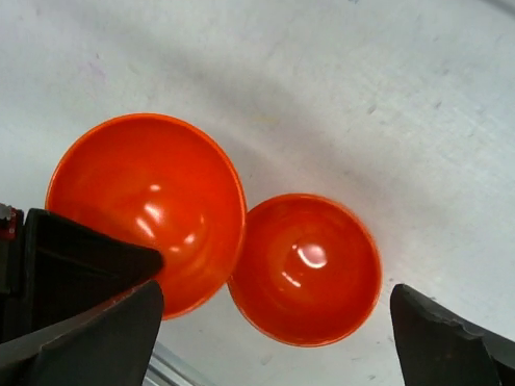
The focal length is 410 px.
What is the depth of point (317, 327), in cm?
29.9
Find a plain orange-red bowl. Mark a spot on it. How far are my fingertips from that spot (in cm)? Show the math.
Where the fingertips would meet: pixel (275, 293), depth ≈ 14.9 cm
Plain orange-red bowl: pixel (143, 179), depth ≈ 25.2 cm
Forward = object depth − fingertip depth = 25.2 − 14.9 = 10.3 cm
Right of the fingertips ≈ -8.7 cm
Down from the fingertips ≈ -5.9 cm
Straight-line distance = √(forward² + right² + down²) = √(10.3² + (-8.7)² + (-5.9)²) = 14.7 cm
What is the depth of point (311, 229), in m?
0.301
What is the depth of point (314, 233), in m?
0.303
